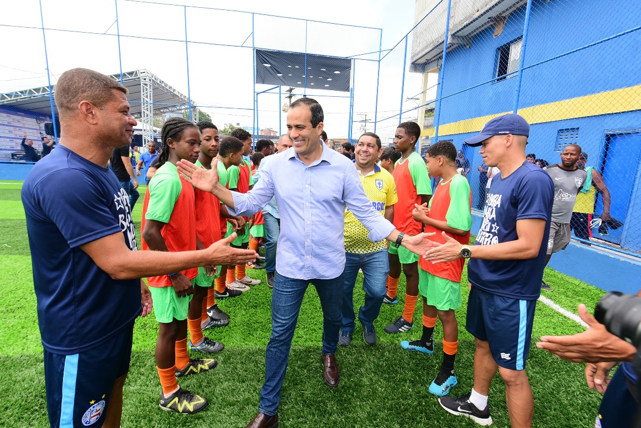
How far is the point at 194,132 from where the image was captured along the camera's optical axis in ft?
8.56

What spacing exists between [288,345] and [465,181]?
2085mm

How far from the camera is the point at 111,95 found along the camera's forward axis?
151cm

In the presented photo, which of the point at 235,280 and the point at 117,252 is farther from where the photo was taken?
the point at 235,280

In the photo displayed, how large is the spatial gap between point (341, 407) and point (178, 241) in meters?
1.89

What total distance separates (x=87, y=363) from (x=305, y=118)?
6.14ft

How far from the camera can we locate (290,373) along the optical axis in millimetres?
3040

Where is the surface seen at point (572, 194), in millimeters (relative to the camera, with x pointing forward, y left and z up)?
(4946, -3944, 309)

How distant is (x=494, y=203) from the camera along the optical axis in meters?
2.21

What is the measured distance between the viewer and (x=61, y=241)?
136 cm

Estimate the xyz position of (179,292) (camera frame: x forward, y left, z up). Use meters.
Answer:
(2.29, 1.02, -0.56)

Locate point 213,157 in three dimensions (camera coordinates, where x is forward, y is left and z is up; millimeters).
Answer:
(3583, 1223, 640)

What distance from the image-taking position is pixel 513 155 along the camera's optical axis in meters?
2.10

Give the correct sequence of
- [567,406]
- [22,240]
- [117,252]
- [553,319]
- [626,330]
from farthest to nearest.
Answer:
[22,240] > [553,319] > [567,406] > [117,252] > [626,330]

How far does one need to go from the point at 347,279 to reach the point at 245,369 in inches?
51.7

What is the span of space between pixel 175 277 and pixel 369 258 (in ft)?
6.21

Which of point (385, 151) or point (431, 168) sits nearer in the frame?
point (431, 168)

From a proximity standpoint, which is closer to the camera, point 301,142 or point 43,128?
point 301,142

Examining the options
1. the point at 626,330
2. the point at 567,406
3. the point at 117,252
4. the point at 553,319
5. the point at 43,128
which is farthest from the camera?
the point at 43,128

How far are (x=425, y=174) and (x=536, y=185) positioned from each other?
78.4 inches

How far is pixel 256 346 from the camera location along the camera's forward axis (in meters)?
3.45

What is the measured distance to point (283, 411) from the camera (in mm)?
2575

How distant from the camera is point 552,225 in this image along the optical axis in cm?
502
